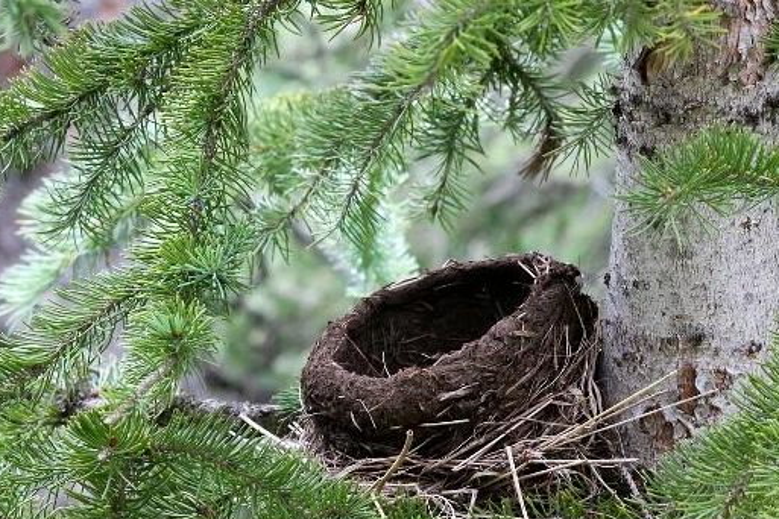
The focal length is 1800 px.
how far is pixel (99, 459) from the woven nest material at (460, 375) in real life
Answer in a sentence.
Pixel (99, 459) lies at a distance from the woven nest material at (460, 375) of about 20.5 centimetres.

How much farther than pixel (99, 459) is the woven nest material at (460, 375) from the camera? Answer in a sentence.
The woven nest material at (460, 375) is farther from the camera than pixel (99, 459) by 15.6 centimetres.

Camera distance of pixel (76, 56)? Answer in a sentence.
Pixel (76, 56) has a depth from the camera of 65.9 centimetres.

